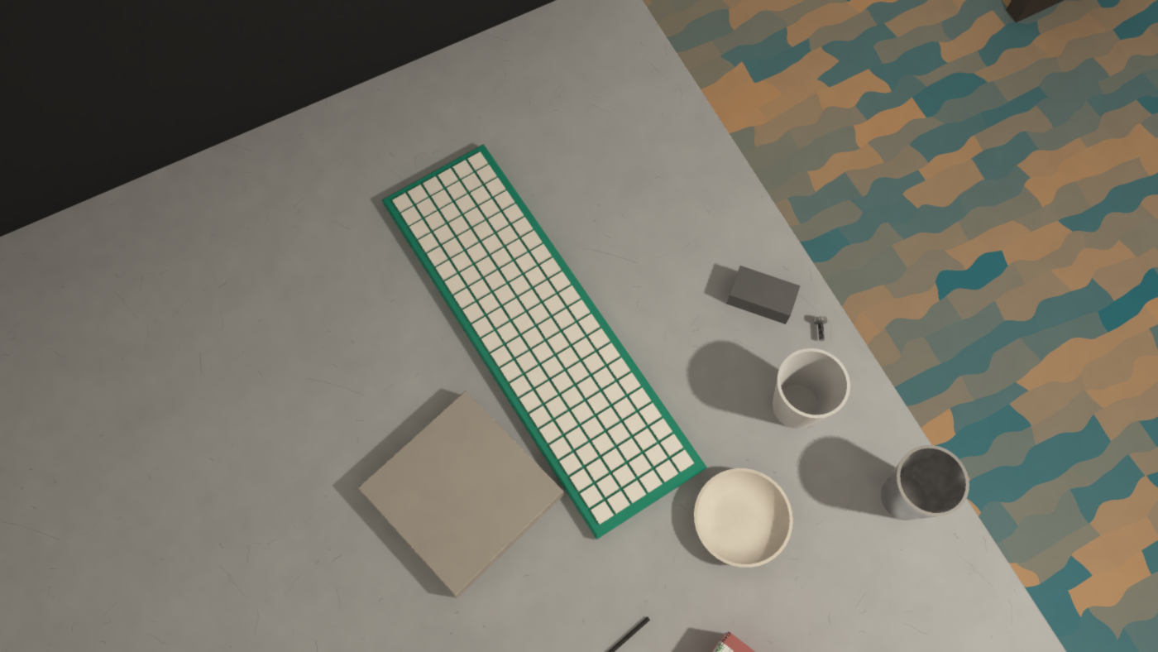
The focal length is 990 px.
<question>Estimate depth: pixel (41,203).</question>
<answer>~1067mm</answer>
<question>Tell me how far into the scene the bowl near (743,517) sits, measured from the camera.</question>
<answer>~973mm</answer>
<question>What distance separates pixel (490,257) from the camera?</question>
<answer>~1058mm</answer>
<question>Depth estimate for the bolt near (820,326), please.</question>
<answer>~1036mm</answer>
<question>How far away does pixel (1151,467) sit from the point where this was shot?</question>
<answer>~1701mm</answer>
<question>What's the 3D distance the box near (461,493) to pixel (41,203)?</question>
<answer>~560mm</answer>
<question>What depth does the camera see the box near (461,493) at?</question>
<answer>~961mm</answer>
